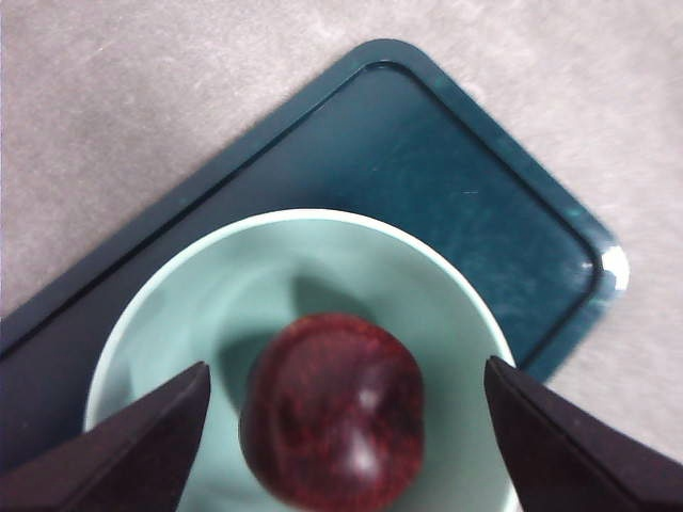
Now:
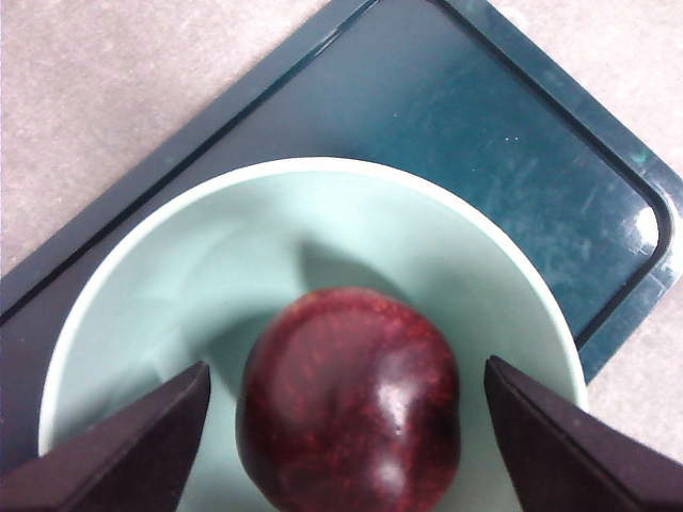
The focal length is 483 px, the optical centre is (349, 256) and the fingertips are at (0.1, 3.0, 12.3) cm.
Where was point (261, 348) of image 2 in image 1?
[265, 361]
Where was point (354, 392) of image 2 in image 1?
[340, 396]
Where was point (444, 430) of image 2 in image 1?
[411, 428]
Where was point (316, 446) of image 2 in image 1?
[309, 439]
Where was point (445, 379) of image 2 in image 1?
[413, 387]
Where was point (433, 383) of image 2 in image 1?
[403, 390]
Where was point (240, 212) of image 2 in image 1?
[247, 251]
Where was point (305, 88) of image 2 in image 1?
[300, 144]
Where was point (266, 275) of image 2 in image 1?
[267, 302]
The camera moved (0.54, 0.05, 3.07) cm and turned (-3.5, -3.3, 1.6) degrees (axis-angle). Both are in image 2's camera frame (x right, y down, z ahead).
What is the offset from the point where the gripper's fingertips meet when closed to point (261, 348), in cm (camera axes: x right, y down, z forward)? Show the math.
In image 1: (265, 361)
Lens distortion: small
With the camera's turn undone = (265, 361) rotated by (3.5, 3.3, -1.6) degrees = (297, 332)
Disparity in x = 297 - 261 = 36 px
Pixels from centre = 297 - 349 = -52 px
Depth = (focal length · move right - pixels from centre · move ahead) / disparity = (483 · 0.54 - (-52) · 3.07) / 36 = (260.82 - (-159.64)) / 36 = 420.46 / 36 = 11.7 cm
Right of the camera = (x - centre x) · depth / focal length = (261 - 349) · 11.7 / 483 = -2.1 cm
Down from the camera = (y - centre y) · depth / focal length = (348 - 256) · 11.7 / 483 = 2.2 cm
From the fingertips = (right, down, depth) - fingertips = (-2.1, 2.2, 11.7) - (0.1, 3.0, 12.3) = (-2.2, -0.8, -0.6) cm
If I closed now, would that point be between the fingertips? maybe
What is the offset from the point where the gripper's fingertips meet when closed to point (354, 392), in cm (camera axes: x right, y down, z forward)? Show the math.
In image 1: (340, 396)
Lens distortion: small
With the camera's turn undone = (340, 396) rotated by (3.5, 3.3, -1.6) degrees = (371, 364)
Disparity in y = 364 - 392 = -28 px
Pixels from centre = 364 - 256 = 108 px
Depth = (focal length · move down - pixels from centre · move ahead) / disparity = (483 · 0.05 - 108 · 3.07) / (-28) = (24.15 - 331.56) / (-28) = -307.41 / (-28) = 11.0 cm
Right of the camera = (x - centre x) · depth / focal length = (354 - 349) · 11.0 / 483 = 0.1 cm
Down from the camera = (y - centre y) · depth / focal length = (392 - 256) · 11.0 / 483 = 3.1 cm
From the fingertips = (right, down, depth) - fingertips = (0.1, 3.1, 11.0) - (0.1, 3.0, 12.3) = (0.0, 0.1, -1.3) cm
If I closed now, would that point be between the fingertips? yes
